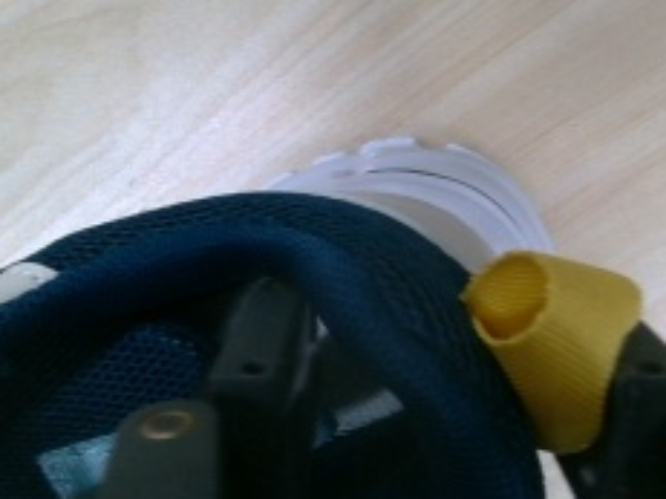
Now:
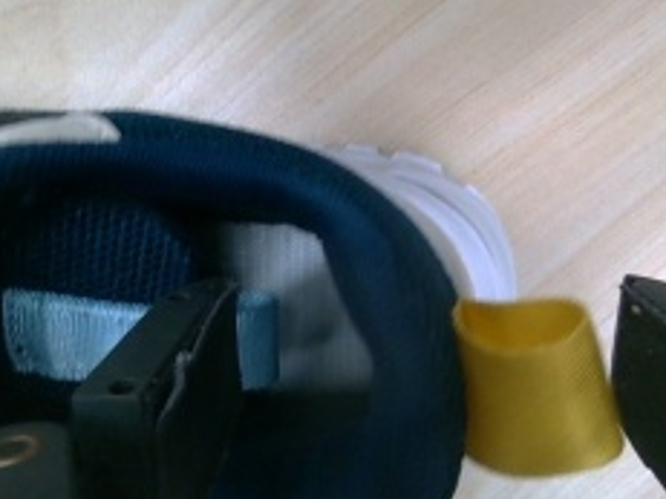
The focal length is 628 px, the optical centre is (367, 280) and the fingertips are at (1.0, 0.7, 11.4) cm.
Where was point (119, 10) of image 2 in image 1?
[200, 18]
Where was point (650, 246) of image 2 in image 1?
out of view
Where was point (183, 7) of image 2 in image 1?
[264, 19]
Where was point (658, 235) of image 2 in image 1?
out of view
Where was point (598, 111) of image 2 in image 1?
out of view
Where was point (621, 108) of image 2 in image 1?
out of view
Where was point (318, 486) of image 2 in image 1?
out of view
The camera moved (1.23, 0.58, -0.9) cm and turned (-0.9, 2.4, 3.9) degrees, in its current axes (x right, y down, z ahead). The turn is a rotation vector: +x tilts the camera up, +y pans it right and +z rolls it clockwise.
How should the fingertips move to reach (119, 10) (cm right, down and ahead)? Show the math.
In image 1: (200, 18)
Lens distortion: small
With the camera's turn undone = (200, 18) rotated by (0.9, -2.4, -3.9) degrees = (152, 16)
Shift in x = 152 − 119 = 33 px
Pixels from centre = 152 − 367 = -215 px
Depth = (focal length × move right − pixels from centre × move ahead) / shift = (628 × 1.23 − (-215) × (-0.9)) / 33 = (772.44 − 193.5) / 33 = 578.94 / 33 = 17.5 cm
Right of the camera = (x − centre x) × depth / focal length = (119 − 367) × 17.5 / 628 = -6.9 cm
Down from the camera = (y − centre y) × depth / focal length = (10 − 280) × 17.5 / 628 = -7.5 cm
Offset = (right, down, depth) − fingertips = (-6.9, -7.5, 17.5) − (1.0, 0.7, 11.4) = (-7.9, -8.2, 6.1) cm
Between the fingers? no
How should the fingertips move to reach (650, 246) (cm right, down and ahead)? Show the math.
In image 1: out of view, so can't triangulate
Estimated depth ≈ 19.3 cm
Right of the camera = (x − centre x) × depth / focal length = (650 − 367) × 19.3 / 628 = 8.7 cm
Down from the camera = (y − centre y) × depth / focal length = (246 − 280) × 19.3 / 628 = -1.0 cm
Offset = (right, down, depth) − fingertips = (8.7, -1.0, 19.3) − (1.0, 0.7, 11.4) = (7.7, -1.7, 7.9) cm
Between the fingers? no
